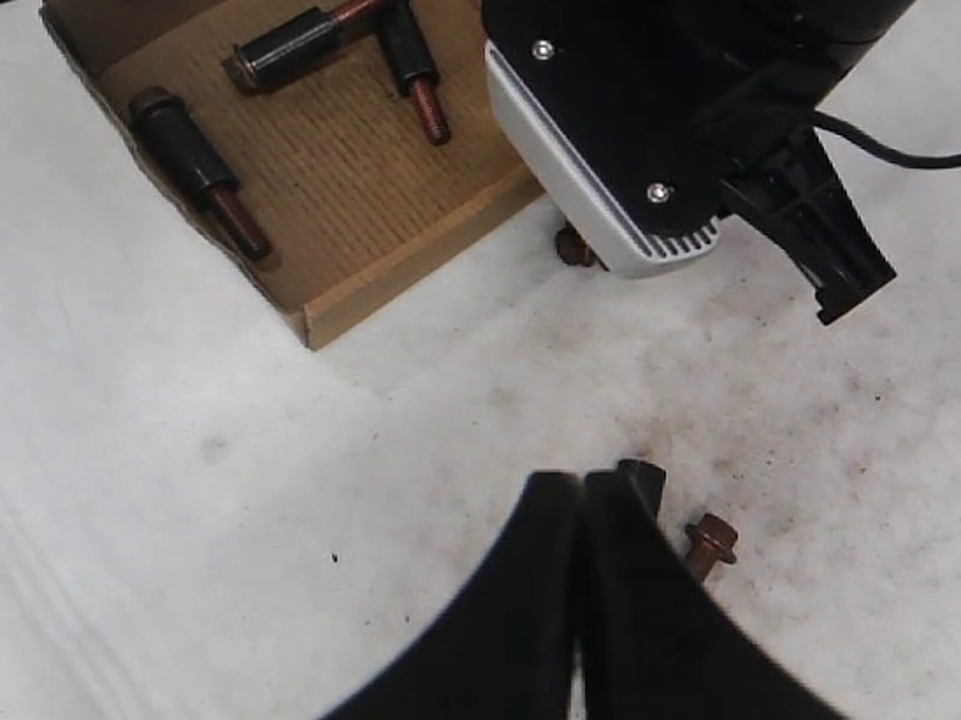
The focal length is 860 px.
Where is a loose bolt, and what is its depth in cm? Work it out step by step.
Location: (714, 538)
Edges: (711, 513), (711, 573)
Span in pixels = 573 − 513 = 60 px
Actual span ≈ 2.0 cm
Distance = focal length × actual span ÷ span in pixels = 860 × 2.0 ÷ 60 = 28.7 cm
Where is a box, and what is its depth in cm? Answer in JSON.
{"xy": [422, 267], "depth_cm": 31.7}
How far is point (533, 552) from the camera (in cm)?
9.2
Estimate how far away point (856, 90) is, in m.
0.408
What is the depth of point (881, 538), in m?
0.328
